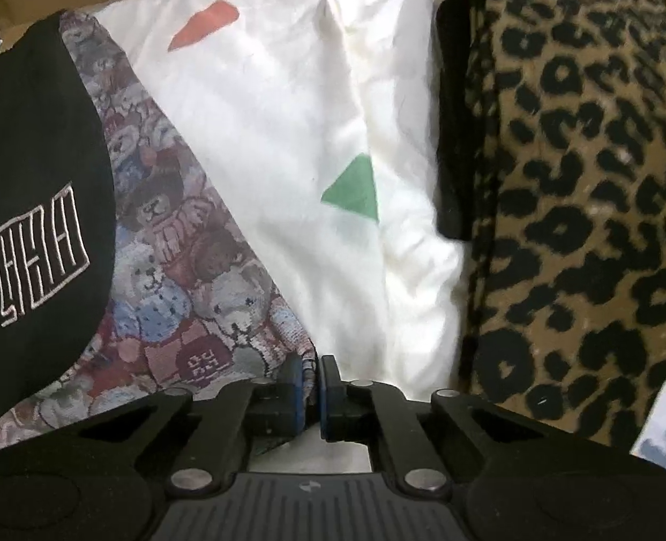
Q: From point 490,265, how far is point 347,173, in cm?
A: 9.2
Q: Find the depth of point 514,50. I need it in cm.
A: 16.3
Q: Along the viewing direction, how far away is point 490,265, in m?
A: 0.170
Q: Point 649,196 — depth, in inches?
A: 5.7
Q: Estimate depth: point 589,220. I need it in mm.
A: 154
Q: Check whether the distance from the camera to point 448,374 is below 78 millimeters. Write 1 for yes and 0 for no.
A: 0
